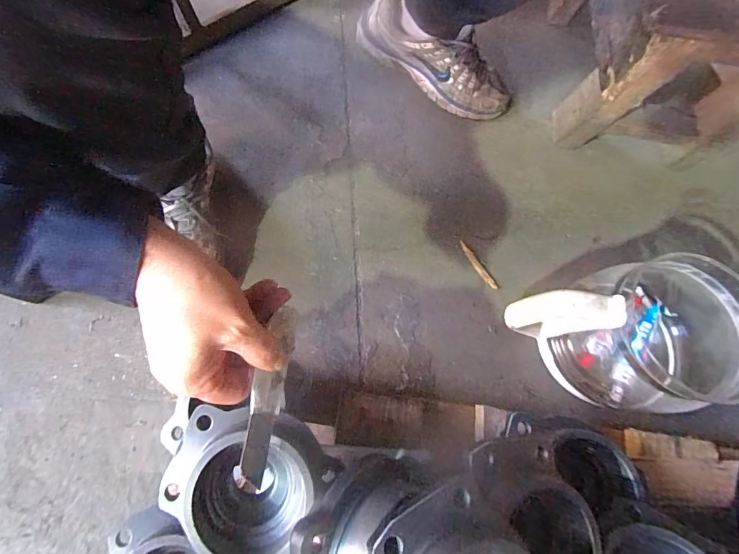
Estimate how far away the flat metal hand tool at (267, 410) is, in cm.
28.5
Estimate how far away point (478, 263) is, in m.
0.588
